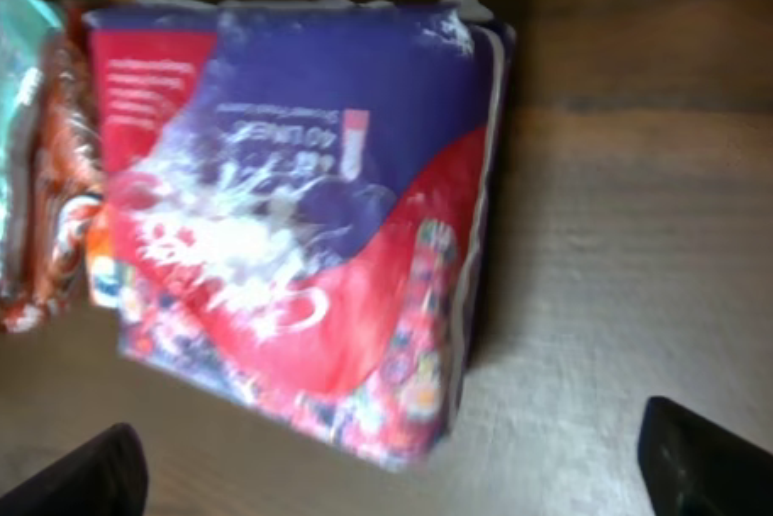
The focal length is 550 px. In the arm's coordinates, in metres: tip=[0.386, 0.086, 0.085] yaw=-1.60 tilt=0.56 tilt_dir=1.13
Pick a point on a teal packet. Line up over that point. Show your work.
Teal packet: pixel (27, 19)
Spot straight below the gripper: (528, 311)
Gap right in the picture ≈ -0.217 m
Gap up in the picture ≈ 0.105 m
Picture right, in the arm's axes = (cos(yaw), sin(yaw)) = (cos(-1.60), sin(-1.60)) = (-0.029, -1.000)
Picture up, in the arm's axes = (-sin(yaw), cos(yaw)) = (1.000, -0.029)
Move = gap right × picture right + gap up × picture up = -0.217 × (-0.029, -1.000) + 0.105 × (1.000, -0.029) = (0.111, 0.214) m
Goal = tip + move = (0.386, 0.086) + (0.111, 0.214) = (0.497, 0.300) m
Length of the move = √(0.111² + 0.214²) = 0.241 m
Already lined up (within 0.02 m)? 0.241 ≥ 0.02, so no
